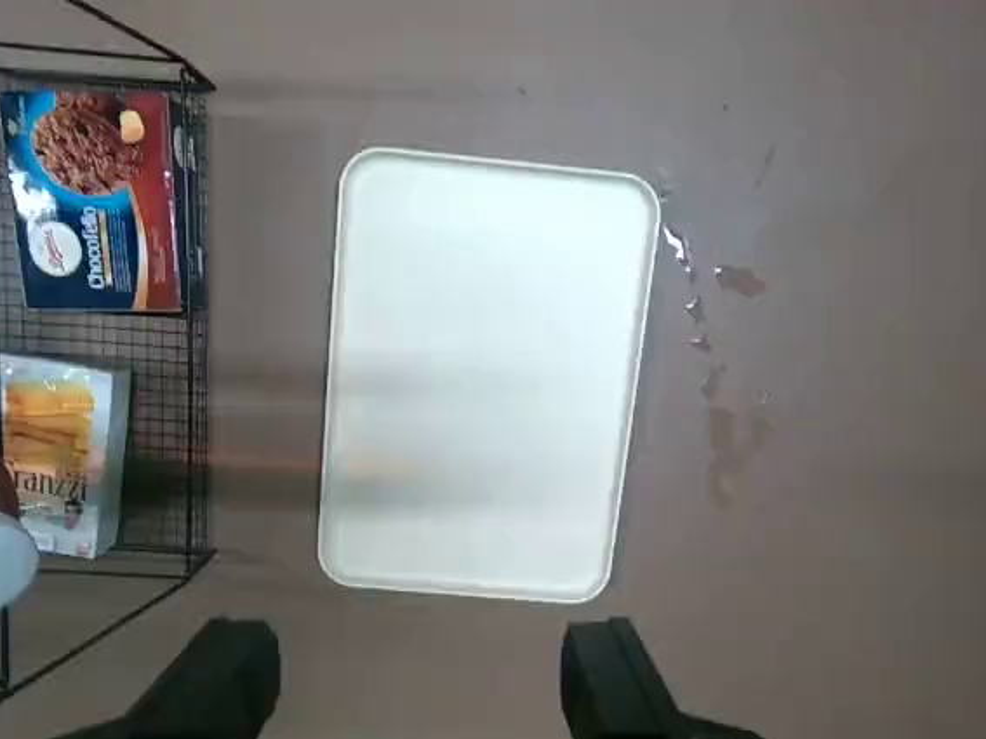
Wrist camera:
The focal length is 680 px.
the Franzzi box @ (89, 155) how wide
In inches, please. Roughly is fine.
5
